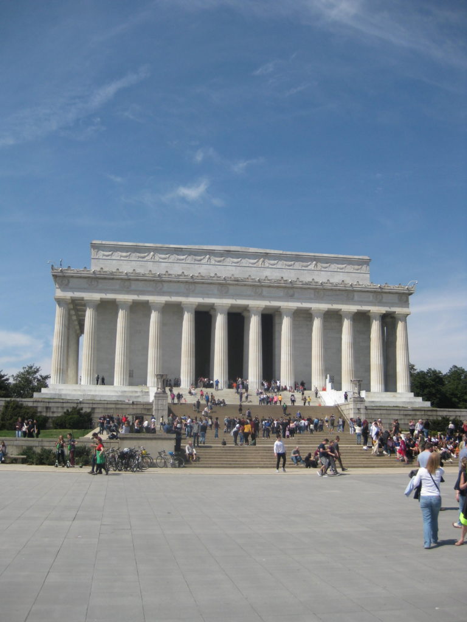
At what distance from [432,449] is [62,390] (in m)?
51.3

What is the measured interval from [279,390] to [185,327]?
11532 mm

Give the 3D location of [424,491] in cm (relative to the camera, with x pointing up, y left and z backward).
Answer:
(-350, -370, -1294)

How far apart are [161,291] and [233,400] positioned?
14.0 m

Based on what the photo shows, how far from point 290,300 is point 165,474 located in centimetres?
4109

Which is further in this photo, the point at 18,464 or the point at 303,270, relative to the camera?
the point at 303,270

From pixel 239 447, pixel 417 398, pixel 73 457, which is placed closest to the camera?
pixel 73 457

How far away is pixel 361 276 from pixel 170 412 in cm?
3179

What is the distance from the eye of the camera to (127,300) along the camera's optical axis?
67.8 meters

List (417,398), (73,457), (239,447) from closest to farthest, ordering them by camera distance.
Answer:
(73,457) < (239,447) < (417,398)

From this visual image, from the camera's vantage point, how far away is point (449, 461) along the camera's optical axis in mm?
38969

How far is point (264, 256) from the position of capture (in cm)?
7319

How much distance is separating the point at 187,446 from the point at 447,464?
1489 cm

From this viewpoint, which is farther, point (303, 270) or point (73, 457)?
point (303, 270)

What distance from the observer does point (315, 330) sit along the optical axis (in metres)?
70.5

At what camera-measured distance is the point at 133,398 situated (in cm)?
6166

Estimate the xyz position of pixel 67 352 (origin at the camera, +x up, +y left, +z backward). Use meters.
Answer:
(-4.19, 16.97, -68.00)

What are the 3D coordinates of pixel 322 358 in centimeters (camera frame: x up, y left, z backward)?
(-498, -941, -7044)

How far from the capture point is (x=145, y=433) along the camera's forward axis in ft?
132

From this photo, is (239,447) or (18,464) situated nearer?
(18,464)

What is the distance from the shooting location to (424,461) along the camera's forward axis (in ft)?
45.2

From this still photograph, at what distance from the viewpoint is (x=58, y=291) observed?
6669cm

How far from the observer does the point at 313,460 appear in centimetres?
3556
